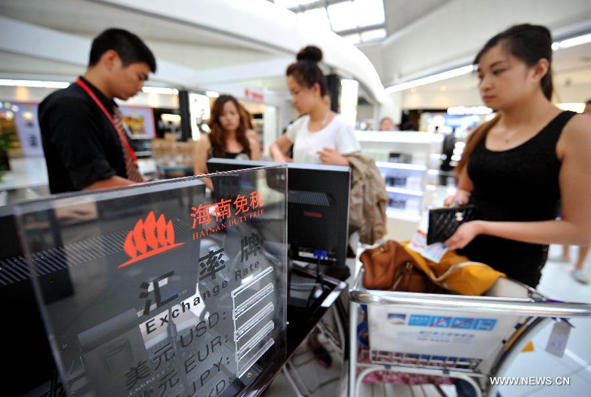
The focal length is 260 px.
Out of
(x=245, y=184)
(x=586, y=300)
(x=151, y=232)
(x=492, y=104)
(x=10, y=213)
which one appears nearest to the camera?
(x=10, y=213)

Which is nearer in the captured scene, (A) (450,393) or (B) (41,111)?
(B) (41,111)

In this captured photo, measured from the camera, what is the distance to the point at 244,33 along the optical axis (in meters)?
2.97

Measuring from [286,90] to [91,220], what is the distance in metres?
11.0

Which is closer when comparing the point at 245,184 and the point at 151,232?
the point at 151,232

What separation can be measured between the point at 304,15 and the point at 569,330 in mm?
4262

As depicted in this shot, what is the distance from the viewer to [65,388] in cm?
30

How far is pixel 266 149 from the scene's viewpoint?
1049cm

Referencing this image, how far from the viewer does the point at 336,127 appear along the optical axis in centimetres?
130

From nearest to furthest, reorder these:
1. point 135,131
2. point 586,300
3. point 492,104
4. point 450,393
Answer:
point 492,104
point 450,393
point 586,300
point 135,131

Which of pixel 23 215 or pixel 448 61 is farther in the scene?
pixel 448 61

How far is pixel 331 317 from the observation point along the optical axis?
0.84 metres

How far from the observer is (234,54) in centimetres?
758

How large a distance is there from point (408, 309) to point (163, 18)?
10.2 feet

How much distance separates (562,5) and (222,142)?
480 centimetres

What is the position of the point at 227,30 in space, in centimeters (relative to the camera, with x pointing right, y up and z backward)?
(-75, 185, -283)

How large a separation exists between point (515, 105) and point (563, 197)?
1.18 ft

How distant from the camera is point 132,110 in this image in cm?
891

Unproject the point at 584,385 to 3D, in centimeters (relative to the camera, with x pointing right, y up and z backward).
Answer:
(163, -105, -144)

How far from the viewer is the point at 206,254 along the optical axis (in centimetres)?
45

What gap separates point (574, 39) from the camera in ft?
11.7

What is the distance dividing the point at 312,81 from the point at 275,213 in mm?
894

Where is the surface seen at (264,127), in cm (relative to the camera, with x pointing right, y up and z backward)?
(-129, 301, -1080)
